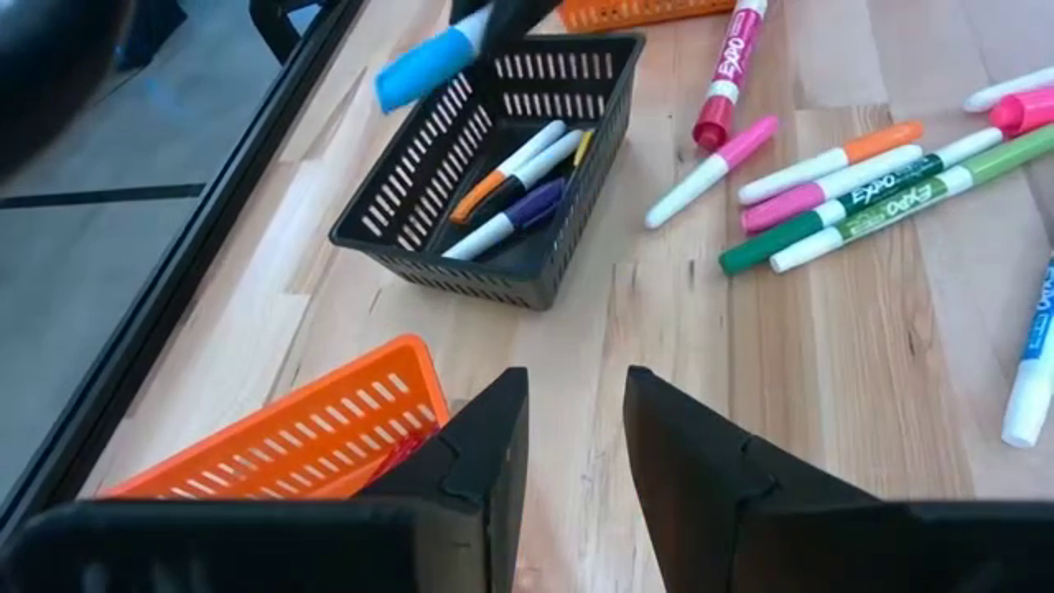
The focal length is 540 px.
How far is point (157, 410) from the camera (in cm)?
29.8
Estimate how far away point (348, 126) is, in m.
0.40
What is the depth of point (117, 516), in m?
0.04
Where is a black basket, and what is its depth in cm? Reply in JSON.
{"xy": [562, 76], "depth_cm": 30.3}
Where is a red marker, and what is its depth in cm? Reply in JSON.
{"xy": [712, 129], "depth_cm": 27.9}
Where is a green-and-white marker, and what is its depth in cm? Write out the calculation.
Pixel: (748, 254)
Endpoints: (721, 267), (999, 129)
Size in pixels = √((999 - 721)² + (267 - 129)²) = 310 px
True size ≈ 13.7 cm
Depth = focal length × true size / size in pixels = 540 × 13.7 / 310 = 23.9 cm
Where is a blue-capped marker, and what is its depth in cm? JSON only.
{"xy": [430, 65], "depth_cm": 17.8}
